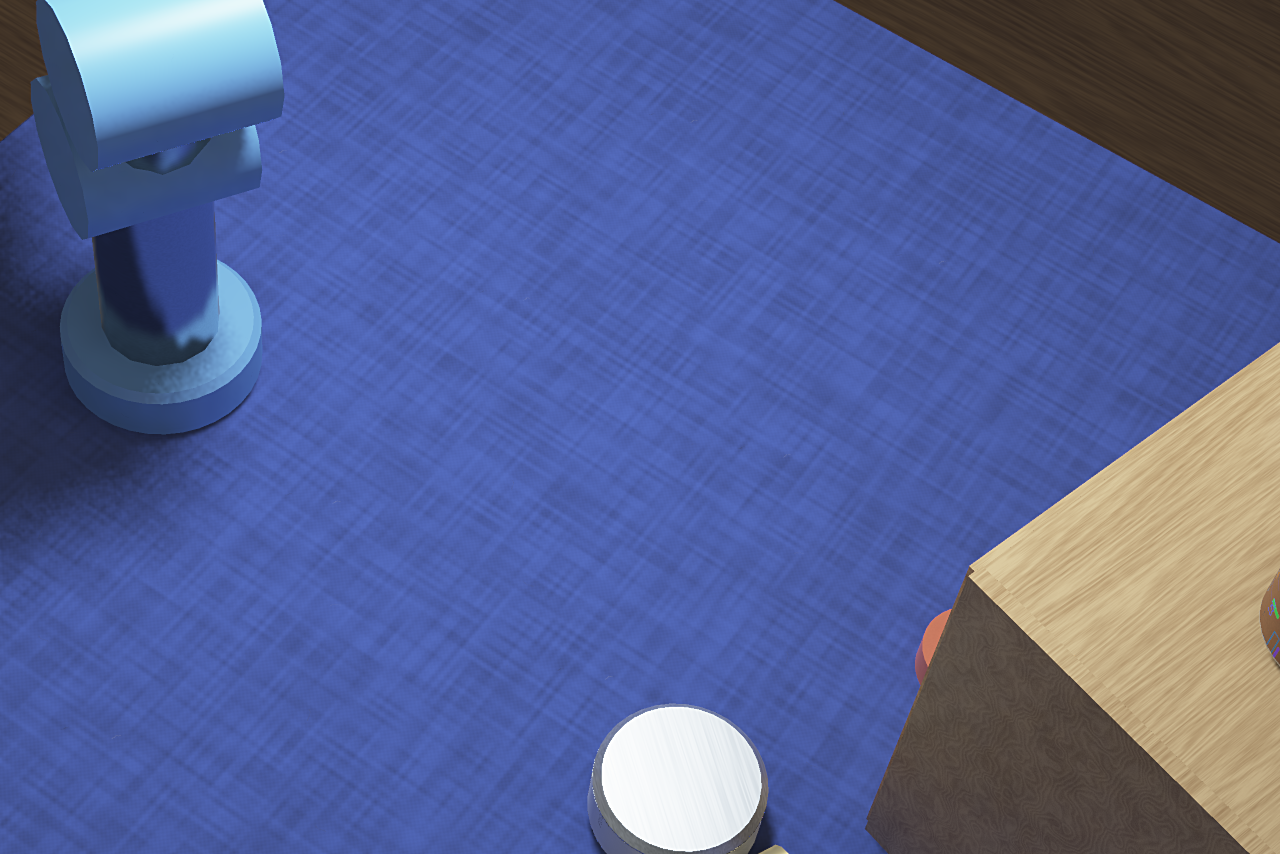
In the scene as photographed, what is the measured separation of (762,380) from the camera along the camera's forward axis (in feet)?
4.47

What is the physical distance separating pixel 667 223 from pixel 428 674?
33.0 centimetres

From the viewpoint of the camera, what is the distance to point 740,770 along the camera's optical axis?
1.18 meters

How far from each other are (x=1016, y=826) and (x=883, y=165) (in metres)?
0.50

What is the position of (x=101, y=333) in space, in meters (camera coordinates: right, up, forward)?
(-0.282, 0.049, 1.289)

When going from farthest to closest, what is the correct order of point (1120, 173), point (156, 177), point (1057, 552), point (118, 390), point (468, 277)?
point (1120, 173) > point (468, 277) > point (118, 390) > point (156, 177) > point (1057, 552)

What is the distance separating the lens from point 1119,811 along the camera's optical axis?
3.338 ft

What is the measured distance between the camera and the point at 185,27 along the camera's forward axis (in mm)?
1068

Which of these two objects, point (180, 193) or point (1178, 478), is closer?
point (1178, 478)

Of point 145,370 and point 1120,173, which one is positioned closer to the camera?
point 145,370

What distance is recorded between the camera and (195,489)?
4.202 ft

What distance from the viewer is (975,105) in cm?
150.3

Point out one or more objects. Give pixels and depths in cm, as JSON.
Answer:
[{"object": "can", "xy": [677, 784], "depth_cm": 117.3}]

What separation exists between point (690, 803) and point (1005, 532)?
0.26m

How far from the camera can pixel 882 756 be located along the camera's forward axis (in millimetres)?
1234

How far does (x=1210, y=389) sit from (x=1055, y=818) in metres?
0.41

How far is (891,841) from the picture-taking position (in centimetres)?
119.3

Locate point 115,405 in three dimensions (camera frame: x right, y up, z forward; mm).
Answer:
(-273, 11, 1278)
